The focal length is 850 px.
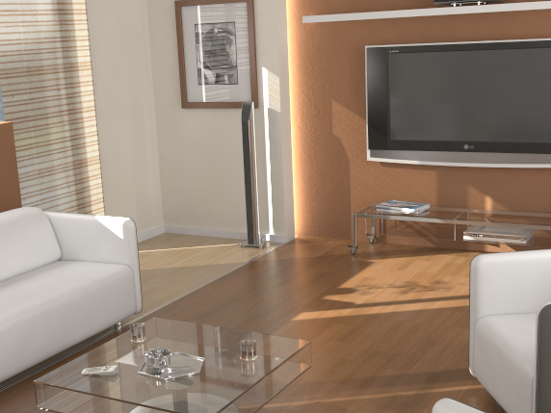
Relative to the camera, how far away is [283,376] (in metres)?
3.76

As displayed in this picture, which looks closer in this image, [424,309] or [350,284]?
[424,309]

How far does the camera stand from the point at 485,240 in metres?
6.13

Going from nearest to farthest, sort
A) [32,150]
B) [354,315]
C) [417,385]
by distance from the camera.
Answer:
[417,385]
[354,315]
[32,150]

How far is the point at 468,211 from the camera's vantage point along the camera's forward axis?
6364 millimetres

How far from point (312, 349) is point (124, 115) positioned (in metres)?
3.17

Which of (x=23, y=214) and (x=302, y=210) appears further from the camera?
(x=302, y=210)

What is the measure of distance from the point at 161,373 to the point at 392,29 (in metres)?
3.80

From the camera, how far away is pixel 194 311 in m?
5.41

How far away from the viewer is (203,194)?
7348 mm

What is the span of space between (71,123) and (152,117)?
1.07 m

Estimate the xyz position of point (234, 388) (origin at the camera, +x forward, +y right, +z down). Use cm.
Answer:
(348, -17, 75)

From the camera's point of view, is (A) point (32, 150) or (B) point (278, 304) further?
(A) point (32, 150)

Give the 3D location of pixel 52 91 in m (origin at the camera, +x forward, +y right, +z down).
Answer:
(6.24, -1.64, -0.84)

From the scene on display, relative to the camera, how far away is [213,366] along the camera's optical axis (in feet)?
12.2

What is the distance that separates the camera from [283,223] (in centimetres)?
704

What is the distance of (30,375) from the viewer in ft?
14.6

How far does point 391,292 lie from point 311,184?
1725 millimetres

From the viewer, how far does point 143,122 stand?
727 centimetres

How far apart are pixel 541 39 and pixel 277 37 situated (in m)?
1.95

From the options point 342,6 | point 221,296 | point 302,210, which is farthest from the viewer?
point 302,210

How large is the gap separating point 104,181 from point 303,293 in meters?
2.10

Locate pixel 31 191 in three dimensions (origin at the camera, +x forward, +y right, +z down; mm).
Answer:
(6097, -1765, -112)
